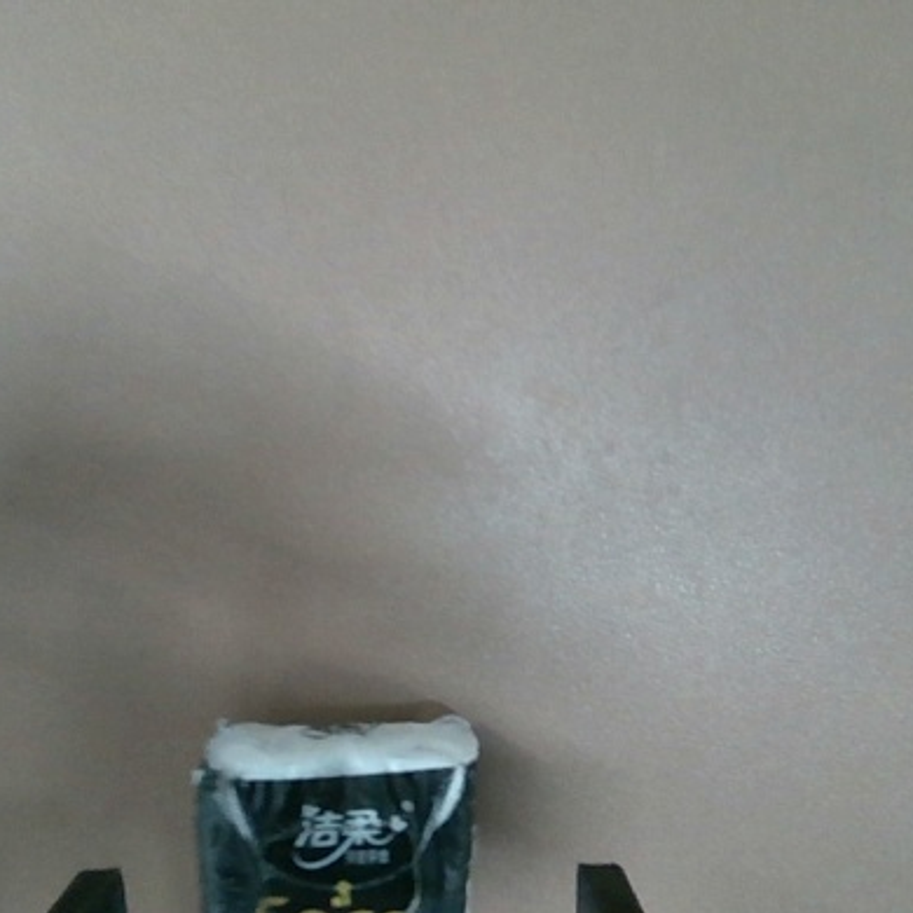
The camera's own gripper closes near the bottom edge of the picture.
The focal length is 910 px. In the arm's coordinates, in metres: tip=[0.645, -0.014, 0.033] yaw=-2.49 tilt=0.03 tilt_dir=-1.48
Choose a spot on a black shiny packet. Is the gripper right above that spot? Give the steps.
Black shiny packet: at (338, 890)
Spot straight below the gripper: (352, 878)
Offset right in the image ≈ -0.002 m
Offset up in the image ≈ -0.003 m
Image right, in the arm's axes = (cos(yaw), sin(yaw)) = (cos(-2.49), sin(-2.49)) = (-0.795, -0.606)
Image up, in the arm's axes = (-sin(yaw), cos(yaw)) = (0.606, -0.795)
Move = offset right · image right + offset up · image up = -0.002 · (-0.795, -0.606) + (-0.003) · (0.606, -0.795) = (0.000, 0.004) m
New position = tip + move = (0.645, -0.014) + (0.000, 0.004) = (0.645, -0.010) m
Length of the move = √(0.000² + 0.004²) = 0.004 m
Lined up (within 0.02 m)? 0.004 < 0.02, so yes
